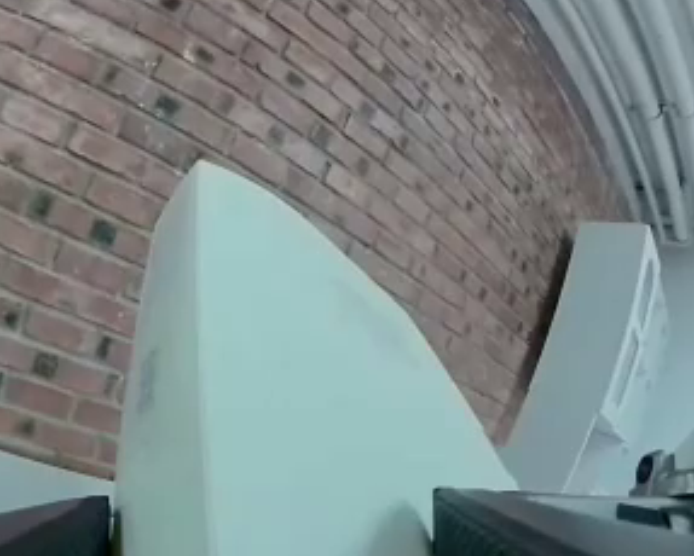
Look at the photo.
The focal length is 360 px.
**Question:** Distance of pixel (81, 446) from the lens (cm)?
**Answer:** 47.4 cm

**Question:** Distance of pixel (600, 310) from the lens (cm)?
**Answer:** 112.2 cm

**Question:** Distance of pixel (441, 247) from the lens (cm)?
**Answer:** 94.3 cm

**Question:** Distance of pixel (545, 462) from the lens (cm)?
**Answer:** 101.7 cm

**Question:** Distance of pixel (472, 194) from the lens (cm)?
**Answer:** 100.7 cm

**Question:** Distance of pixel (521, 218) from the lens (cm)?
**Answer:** 116.5 cm

